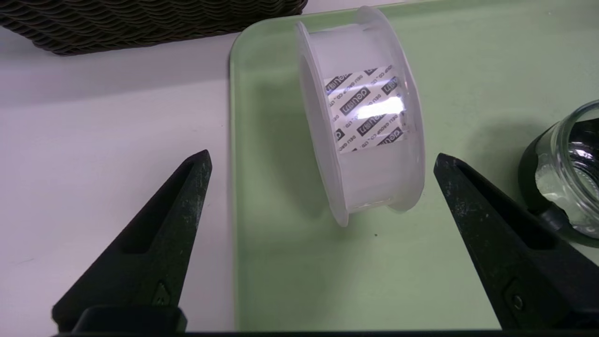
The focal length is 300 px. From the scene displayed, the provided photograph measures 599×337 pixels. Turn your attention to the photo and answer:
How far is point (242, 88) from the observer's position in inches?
9.30

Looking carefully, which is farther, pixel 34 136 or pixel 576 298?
pixel 34 136

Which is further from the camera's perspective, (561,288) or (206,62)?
(206,62)

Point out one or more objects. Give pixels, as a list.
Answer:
- white ring-shaped band (362,117)

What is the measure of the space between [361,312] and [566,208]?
12.2 cm

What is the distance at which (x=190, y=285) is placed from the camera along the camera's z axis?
189mm

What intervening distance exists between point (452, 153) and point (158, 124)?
0.218 metres

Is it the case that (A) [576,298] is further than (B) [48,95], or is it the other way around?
(B) [48,95]

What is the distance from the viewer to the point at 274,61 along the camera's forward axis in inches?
9.65

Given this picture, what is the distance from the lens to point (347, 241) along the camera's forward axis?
19.1cm

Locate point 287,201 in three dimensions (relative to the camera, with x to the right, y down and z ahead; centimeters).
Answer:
(-0.8, 2.0, 20.3)

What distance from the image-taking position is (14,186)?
223mm

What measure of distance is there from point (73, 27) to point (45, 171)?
11.2 centimetres

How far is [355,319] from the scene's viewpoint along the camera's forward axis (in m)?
0.174

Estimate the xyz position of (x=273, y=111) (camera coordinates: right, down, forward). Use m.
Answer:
(-0.019, -0.045, 0.229)

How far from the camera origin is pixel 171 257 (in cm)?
8.3

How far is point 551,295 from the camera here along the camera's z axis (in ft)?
0.216

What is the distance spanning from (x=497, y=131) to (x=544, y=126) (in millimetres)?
33
